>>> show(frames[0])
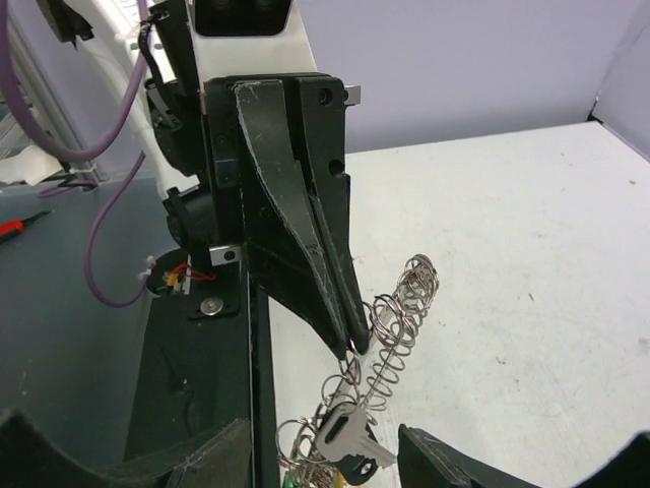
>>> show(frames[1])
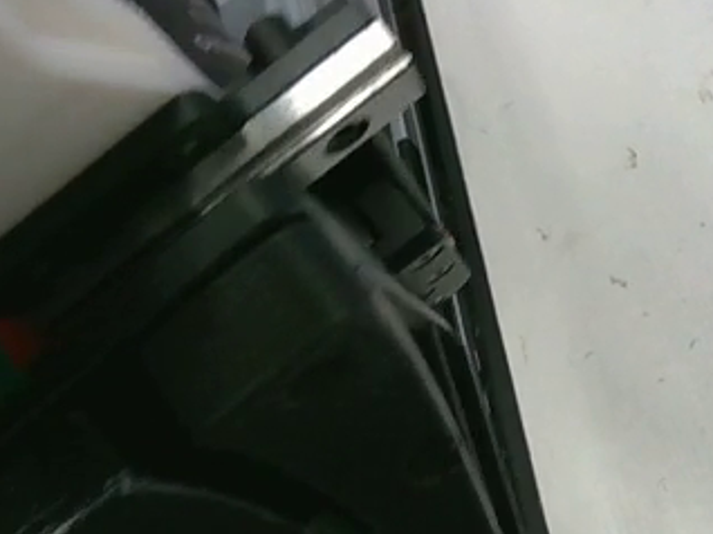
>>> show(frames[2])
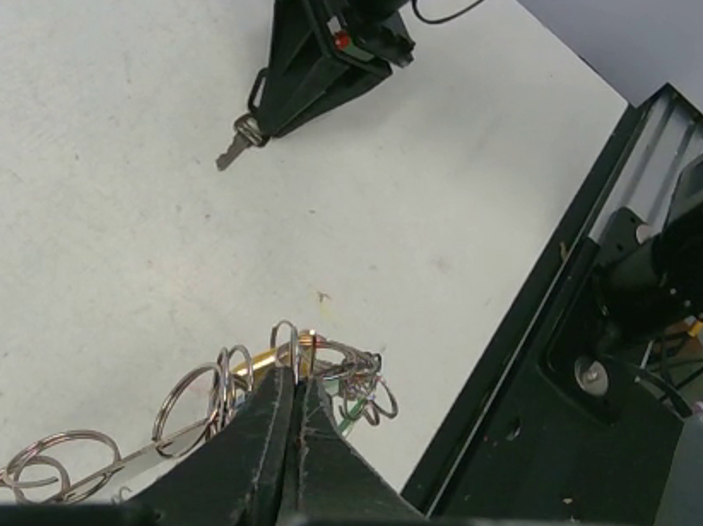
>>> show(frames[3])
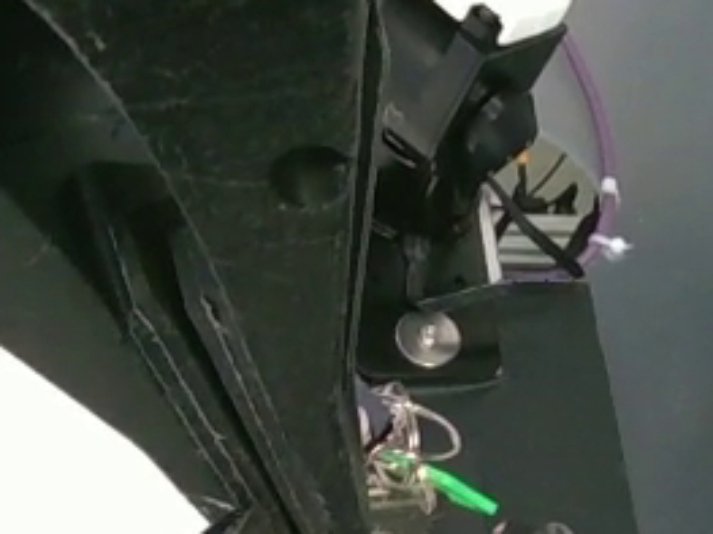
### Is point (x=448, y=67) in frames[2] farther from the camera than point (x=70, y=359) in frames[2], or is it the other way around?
point (x=448, y=67) in frames[2]

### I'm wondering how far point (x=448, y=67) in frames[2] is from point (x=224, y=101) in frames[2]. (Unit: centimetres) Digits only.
21.6

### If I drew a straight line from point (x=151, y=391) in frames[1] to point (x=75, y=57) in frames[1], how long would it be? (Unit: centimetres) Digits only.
3.2

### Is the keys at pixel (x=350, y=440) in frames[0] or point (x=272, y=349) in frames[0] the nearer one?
keys at pixel (x=350, y=440) in frames[0]

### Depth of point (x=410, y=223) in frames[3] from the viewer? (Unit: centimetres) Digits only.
49.8

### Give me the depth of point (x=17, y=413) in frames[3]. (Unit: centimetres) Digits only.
44.4

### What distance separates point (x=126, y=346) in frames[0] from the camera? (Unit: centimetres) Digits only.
49.9

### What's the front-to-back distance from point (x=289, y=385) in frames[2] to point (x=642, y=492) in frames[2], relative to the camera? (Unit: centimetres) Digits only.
32.3

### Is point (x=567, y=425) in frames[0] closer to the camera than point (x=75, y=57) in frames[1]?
no

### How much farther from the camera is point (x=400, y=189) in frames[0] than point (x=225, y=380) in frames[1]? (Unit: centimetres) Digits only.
58.4

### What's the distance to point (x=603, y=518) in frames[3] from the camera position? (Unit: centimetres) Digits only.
45.8

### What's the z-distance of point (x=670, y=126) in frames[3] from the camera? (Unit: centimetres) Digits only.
59.2

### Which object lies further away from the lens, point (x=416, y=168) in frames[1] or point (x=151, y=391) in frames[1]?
point (x=416, y=168) in frames[1]

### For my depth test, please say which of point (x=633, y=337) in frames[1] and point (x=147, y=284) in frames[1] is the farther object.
point (x=633, y=337) in frames[1]

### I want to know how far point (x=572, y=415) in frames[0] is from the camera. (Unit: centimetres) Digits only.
39.9

